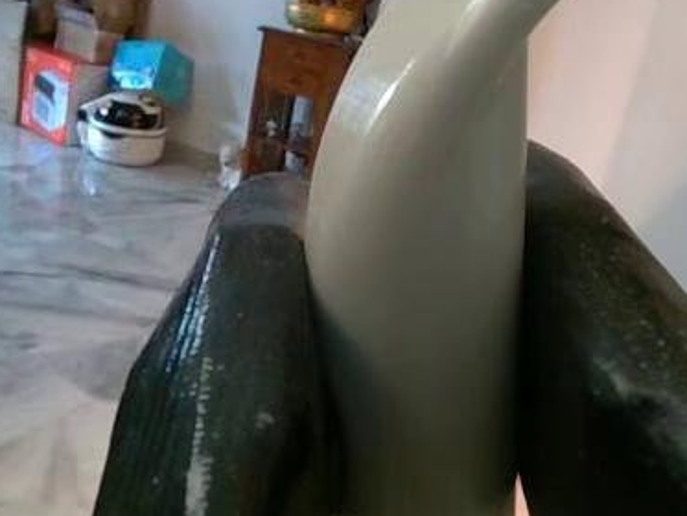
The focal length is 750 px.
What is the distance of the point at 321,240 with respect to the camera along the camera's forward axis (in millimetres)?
67

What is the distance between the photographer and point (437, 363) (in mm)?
68

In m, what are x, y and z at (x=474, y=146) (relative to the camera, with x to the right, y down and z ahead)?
(0.011, -0.009, 0.061)

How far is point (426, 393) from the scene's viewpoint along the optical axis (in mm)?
69

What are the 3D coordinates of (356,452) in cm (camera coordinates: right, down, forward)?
(0.1, 1.8, 7.3)

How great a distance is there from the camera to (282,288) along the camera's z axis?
6.5cm

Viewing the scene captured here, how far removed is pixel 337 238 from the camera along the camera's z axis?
6.5cm

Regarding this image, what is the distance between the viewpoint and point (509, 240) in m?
0.065

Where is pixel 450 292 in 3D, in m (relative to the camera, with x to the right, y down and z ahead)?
(0.009, 0.003, 0.064)

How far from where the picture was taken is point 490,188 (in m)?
0.062

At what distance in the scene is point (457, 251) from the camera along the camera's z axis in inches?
2.48

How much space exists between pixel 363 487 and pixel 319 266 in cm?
2.3

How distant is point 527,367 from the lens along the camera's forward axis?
6.9cm
